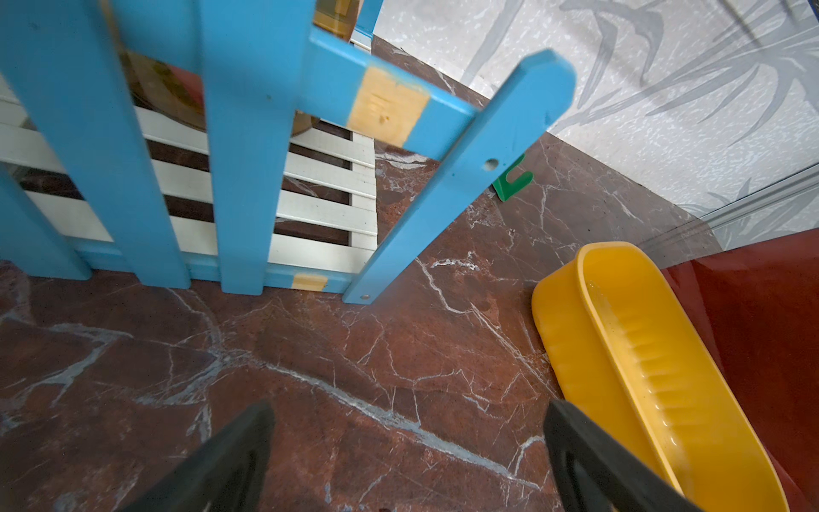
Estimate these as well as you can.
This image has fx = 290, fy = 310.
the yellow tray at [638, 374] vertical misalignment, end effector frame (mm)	down 162
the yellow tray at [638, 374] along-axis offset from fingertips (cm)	16.1
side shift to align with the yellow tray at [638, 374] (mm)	right 252
